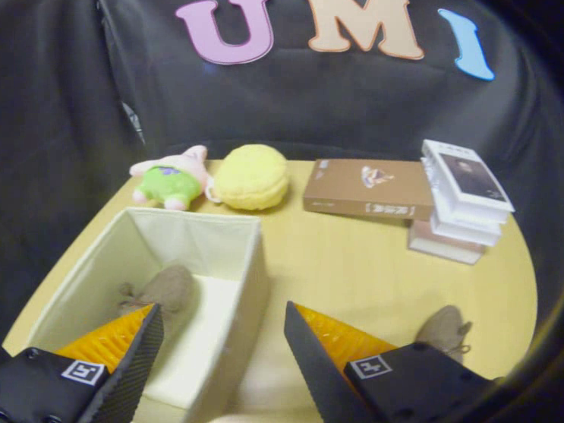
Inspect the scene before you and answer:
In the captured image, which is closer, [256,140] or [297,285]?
[297,285]

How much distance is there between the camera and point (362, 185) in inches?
20.20

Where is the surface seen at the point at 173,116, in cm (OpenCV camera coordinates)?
(-38.8, -41.6, 80.7)

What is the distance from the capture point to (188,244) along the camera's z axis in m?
0.330

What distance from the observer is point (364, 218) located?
0.509m

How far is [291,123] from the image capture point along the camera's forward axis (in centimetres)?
78.3

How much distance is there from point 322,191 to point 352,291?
0.241 metres

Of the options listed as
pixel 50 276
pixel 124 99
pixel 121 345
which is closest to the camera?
pixel 121 345

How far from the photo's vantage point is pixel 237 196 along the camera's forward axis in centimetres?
48.9

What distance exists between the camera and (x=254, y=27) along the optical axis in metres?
0.556

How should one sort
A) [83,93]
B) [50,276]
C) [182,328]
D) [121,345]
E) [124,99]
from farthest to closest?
[124,99], [83,93], [50,276], [182,328], [121,345]

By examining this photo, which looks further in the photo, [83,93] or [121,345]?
[83,93]

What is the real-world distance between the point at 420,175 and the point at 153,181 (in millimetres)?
598

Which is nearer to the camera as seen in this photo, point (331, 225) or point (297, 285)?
point (297, 285)

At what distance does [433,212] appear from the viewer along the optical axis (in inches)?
17.00

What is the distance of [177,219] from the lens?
0.293 metres

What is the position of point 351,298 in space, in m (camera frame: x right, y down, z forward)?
(0.119, 0.156, 0.371)

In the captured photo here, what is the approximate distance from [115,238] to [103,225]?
1.075 feet

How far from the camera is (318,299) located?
373 mm

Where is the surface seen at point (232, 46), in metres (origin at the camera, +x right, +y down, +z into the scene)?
(-0.117, -0.597, 0.611)

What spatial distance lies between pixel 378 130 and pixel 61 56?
106.8 centimetres

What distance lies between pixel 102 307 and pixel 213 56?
0.834m

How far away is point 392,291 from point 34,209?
87.6 centimetres
